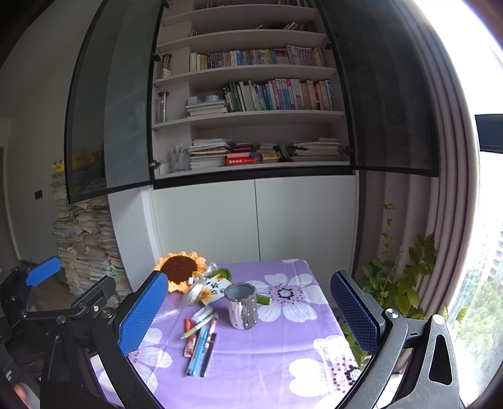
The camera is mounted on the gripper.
Measured from the camera, the worktop seen at (283, 352) is 326 millimetres away.
The grey pen cup seen at (241, 310) has a width of 65 millimetres.
